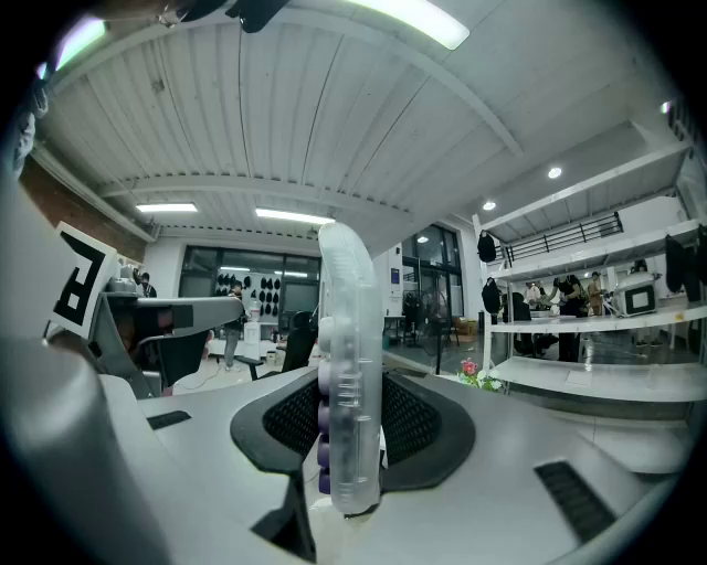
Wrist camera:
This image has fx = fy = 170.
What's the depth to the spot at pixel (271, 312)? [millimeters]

3613 mm

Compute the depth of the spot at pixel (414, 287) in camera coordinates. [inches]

205.4 in

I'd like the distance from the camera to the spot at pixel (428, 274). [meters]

5.541 m

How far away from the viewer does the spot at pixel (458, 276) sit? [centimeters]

615.1 cm

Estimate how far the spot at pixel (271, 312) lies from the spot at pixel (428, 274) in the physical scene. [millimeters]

4997 mm

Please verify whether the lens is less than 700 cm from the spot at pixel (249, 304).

yes

